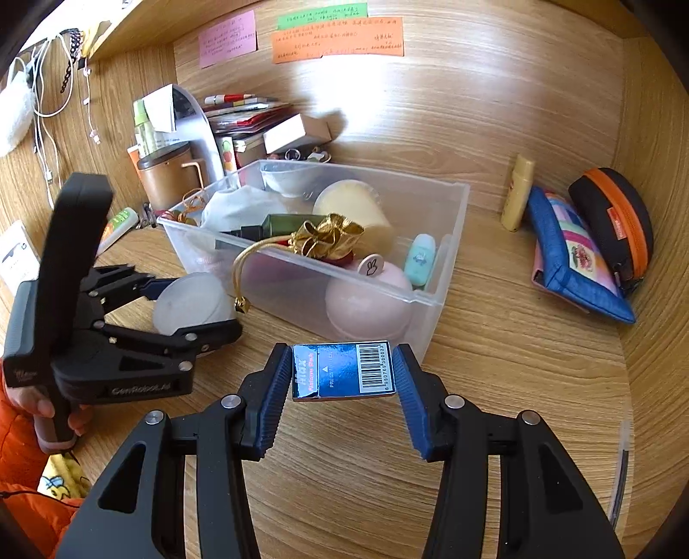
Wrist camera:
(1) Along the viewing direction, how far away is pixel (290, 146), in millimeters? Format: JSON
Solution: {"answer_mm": 340}
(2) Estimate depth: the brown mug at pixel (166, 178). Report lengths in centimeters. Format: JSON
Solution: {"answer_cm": 29.7}
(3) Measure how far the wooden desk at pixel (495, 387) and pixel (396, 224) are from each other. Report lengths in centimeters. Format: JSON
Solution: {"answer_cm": 19.1}
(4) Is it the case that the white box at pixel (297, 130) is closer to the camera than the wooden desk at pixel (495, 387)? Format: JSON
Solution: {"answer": false}
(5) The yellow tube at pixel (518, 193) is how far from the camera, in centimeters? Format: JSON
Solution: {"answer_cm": 26.3}
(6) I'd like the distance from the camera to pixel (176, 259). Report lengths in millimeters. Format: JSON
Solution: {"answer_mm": 285}
